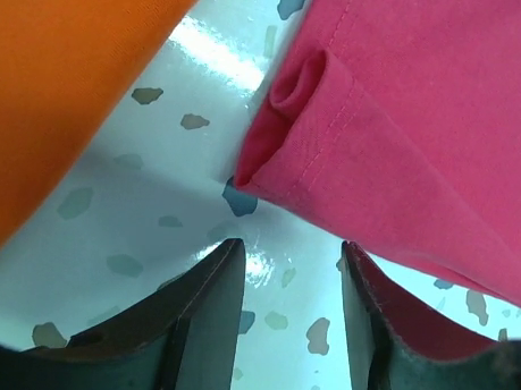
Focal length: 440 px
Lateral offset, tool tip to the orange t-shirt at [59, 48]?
Something like 4.6 centimeters to the left.
